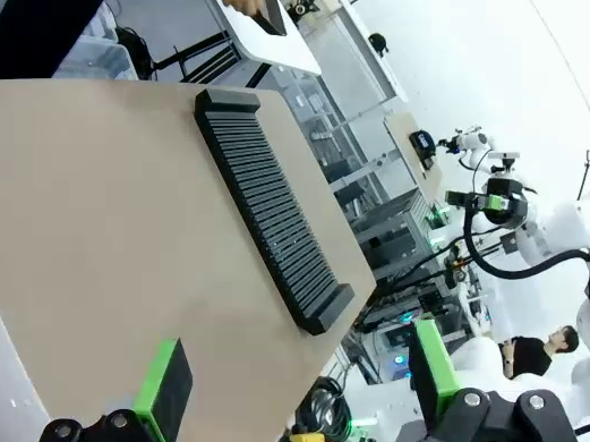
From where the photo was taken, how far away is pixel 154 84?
650 mm

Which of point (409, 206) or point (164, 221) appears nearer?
point (164, 221)

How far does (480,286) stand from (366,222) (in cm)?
91.6

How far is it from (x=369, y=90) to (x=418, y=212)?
191.4 centimetres

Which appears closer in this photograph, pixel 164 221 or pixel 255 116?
pixel 164 221

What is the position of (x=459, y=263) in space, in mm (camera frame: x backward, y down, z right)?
(-2567, 280, 1090)

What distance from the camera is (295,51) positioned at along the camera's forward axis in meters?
1.375

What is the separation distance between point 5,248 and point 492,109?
4.319 metres

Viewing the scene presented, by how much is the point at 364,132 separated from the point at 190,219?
376.4 cm

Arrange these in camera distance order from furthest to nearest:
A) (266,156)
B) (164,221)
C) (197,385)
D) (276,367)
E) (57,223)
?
(266,156), (276,367), (164,221), (197,385), (57,223)

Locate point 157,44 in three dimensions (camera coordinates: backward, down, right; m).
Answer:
(-2.238, -1.070, -0.826)

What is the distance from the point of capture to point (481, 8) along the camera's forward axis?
3492 millimetres

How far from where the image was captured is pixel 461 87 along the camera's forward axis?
385.2 cm

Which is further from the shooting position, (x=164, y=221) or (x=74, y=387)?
(x=164, y=221)

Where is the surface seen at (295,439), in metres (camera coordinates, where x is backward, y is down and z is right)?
(-0.727, 0.427, 0.002)

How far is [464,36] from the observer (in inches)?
144.37

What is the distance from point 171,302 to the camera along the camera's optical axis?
505 mm

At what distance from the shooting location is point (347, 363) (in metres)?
1.038

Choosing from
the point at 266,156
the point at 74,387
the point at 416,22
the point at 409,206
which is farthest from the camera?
the point at 416,22

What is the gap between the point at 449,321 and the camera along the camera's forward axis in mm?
2580

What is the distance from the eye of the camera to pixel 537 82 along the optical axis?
11.462 ft

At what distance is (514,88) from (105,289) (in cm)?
426.7

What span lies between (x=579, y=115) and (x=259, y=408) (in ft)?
14.174
